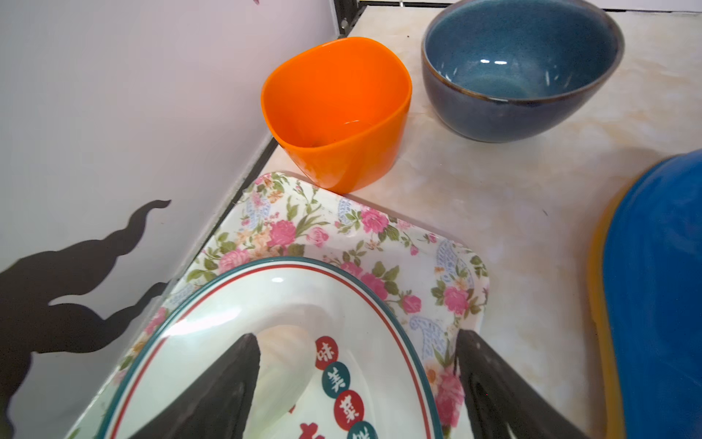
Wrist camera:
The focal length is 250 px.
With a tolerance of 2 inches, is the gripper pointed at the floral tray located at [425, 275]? No
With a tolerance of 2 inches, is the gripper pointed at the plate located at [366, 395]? No
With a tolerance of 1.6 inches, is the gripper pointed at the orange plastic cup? No
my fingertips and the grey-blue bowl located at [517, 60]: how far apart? 11.2 inches
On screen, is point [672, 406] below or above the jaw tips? Below
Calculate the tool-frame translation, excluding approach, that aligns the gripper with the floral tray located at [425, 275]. Right: 2.1 inches; down: 1.4 inches
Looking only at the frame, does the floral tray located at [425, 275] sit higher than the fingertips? Yes
